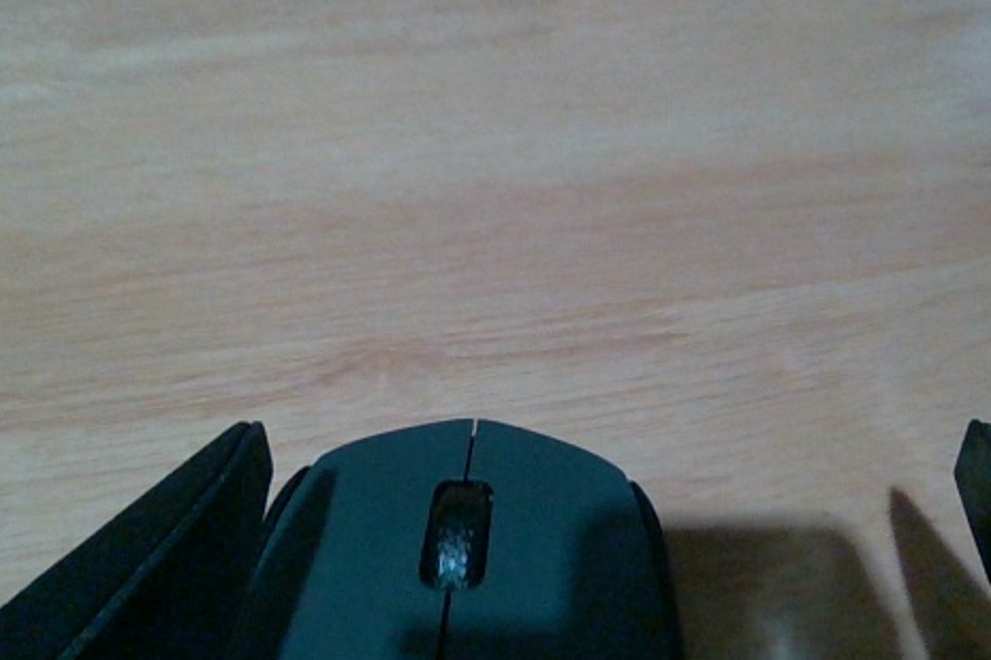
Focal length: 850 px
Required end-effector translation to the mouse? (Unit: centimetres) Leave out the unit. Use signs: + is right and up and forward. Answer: -1.5, -2.0, -0.6
